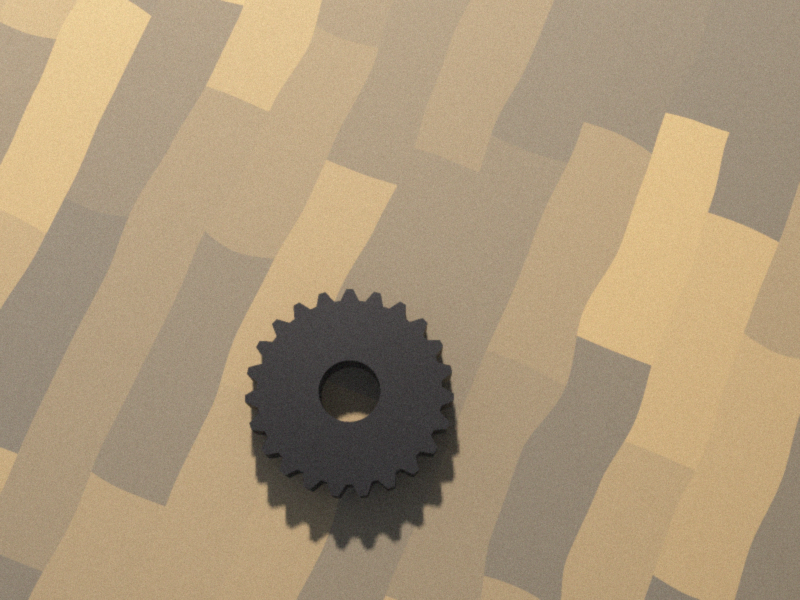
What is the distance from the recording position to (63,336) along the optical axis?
0.851 ft

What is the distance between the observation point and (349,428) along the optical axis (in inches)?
9.66

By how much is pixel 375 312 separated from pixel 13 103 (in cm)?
10.0

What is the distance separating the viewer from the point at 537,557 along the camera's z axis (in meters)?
0.249

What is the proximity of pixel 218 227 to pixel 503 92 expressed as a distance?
73 millimetres

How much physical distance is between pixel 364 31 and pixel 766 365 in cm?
12.1

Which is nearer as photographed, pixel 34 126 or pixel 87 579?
pixel 87 579

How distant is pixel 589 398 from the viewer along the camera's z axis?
25.6 centimetres

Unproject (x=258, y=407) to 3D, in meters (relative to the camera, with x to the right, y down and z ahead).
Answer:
(-0.030, 0.023, 0.246)

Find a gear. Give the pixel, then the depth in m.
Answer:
(329, 352), 0.249 m

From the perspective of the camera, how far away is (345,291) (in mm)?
252

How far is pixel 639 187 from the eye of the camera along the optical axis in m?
0.267

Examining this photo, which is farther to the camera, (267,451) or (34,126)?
(34,126)

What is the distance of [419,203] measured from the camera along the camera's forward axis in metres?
0.266

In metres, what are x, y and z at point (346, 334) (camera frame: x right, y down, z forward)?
(-0.012, 0.007, 0.250)

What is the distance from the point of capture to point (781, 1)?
0.277 m

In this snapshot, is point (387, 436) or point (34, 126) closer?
point (387, 436)

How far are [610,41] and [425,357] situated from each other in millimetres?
90
